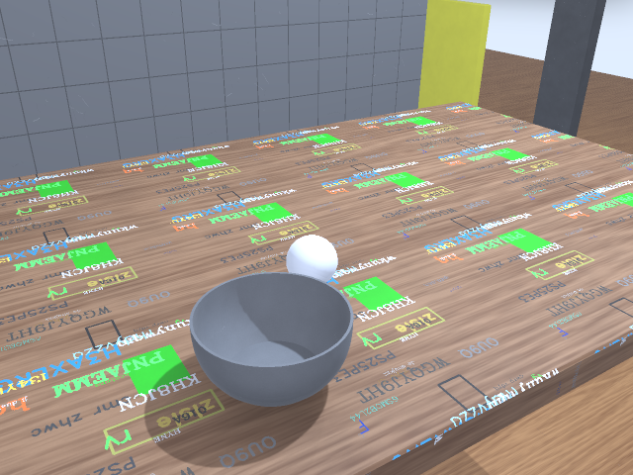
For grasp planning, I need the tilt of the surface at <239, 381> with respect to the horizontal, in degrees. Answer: 84
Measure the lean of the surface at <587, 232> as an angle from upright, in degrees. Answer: 90
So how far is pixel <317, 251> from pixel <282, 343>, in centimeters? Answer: 8.8
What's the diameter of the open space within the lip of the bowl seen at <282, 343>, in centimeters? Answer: 9.8
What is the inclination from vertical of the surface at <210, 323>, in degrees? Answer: 14
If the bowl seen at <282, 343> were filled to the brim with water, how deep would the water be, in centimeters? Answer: 4.5
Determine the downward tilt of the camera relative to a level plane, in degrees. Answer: 27
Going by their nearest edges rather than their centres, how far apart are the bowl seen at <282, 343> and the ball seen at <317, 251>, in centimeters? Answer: 5.3
